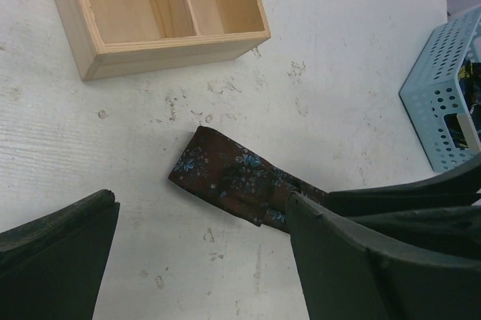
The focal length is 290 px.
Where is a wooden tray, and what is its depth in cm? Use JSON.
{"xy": [143, 31], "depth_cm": 24.8}
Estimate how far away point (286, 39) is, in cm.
35.4
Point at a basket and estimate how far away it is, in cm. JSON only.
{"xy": [430, 93], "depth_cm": 47.0}
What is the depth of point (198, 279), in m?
0.261
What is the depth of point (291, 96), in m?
0.350
